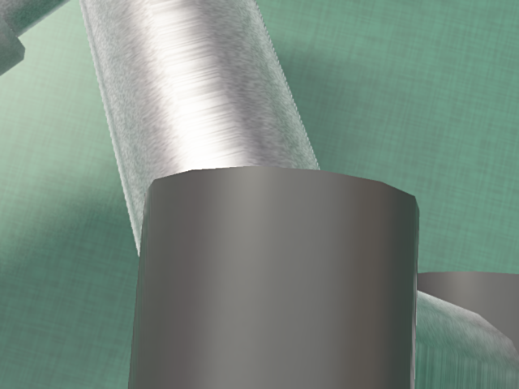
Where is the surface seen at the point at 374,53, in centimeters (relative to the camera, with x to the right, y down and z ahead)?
(5.8, -7.2, 58.0)

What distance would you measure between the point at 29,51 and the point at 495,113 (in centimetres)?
23.7

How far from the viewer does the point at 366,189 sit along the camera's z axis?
273 millimetres

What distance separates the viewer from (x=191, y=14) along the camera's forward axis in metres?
0.334

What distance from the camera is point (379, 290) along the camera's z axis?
0.271 metres

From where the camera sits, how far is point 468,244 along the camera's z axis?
55.7 cm

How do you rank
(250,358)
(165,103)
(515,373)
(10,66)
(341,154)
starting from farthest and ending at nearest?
1. (341,154)
2. (10,66)
3. (515,373)
4. (165,103)
5. (250,358)

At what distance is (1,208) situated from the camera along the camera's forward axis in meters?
0.560

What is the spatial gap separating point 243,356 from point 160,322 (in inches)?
1.01

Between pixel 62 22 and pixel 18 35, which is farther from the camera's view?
pixel 62 22

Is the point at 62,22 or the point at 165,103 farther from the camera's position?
the point at 62,22

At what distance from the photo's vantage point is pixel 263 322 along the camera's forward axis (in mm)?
260

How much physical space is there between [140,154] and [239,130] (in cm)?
3.0

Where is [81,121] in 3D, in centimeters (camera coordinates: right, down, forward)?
(-8.9, -3.6, 57.0)

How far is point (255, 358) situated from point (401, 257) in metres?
0.047

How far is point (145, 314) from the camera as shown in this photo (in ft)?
0.915

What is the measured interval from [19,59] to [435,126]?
23.3cm

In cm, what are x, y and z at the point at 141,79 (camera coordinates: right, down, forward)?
(-3.4, -3.3, 32.6)

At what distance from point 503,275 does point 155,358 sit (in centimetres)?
15.7

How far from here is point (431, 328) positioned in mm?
319

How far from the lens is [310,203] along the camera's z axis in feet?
0.875

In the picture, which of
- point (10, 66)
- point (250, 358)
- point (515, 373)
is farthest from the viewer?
point (10, 66)

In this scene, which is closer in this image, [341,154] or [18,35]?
[18,35]
